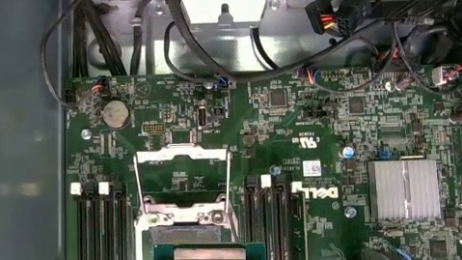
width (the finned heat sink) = 47 mm.
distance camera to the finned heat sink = 269 mm.
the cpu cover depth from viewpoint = 285 mm.
